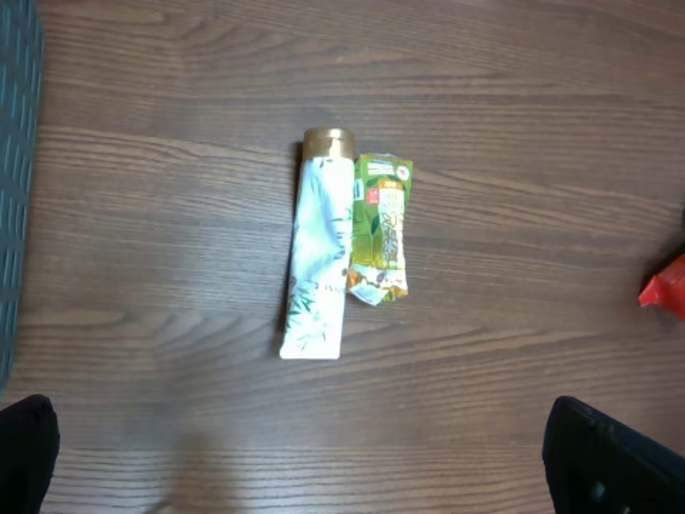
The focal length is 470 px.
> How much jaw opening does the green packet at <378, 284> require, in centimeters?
That'd be about 4.4 cm.
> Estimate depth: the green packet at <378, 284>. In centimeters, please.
The green packet at <378, 284> sits about 41.9 cm away.
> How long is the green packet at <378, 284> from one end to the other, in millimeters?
That's around 140 mm.
